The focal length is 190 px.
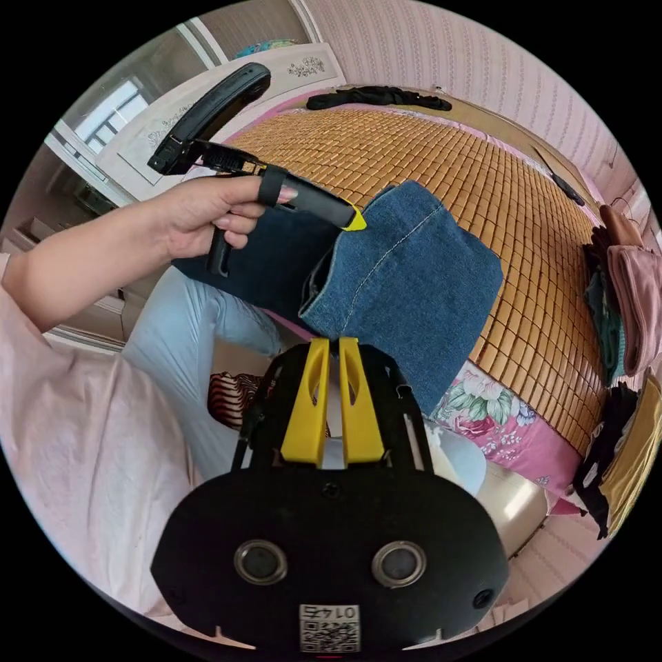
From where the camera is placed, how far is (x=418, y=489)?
4.1 centimetres

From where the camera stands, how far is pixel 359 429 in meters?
0.066

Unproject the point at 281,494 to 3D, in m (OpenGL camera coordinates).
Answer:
(-0.014, -0.044, -0.041)

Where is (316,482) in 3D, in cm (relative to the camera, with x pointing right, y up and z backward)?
(-0.4, -4.1, -4.5)

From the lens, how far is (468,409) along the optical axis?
0.793ft

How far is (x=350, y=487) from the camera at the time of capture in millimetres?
43

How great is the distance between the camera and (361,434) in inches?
2.54

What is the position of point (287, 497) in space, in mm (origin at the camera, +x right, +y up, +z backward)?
(-12, -44, -40)

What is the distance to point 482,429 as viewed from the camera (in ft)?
0.764

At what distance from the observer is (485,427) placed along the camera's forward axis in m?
0.231

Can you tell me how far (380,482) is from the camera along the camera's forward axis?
0.044 m

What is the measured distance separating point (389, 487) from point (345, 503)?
0.043 ft

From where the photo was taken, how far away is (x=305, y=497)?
0.133ft
